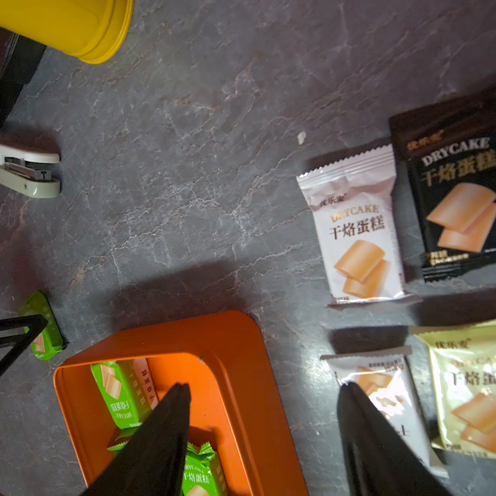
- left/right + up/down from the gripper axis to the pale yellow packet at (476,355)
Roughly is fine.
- 115 mm to the right / 29 mm down
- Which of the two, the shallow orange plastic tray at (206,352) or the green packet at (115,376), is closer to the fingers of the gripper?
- the shallow orange plastic tray
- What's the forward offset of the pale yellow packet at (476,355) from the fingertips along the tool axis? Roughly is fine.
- 47 mm
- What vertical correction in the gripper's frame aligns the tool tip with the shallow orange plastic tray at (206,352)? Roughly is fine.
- 48 mm down
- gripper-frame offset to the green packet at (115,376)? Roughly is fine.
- 135 mm to the left / 128 mm down / 114 mm forward
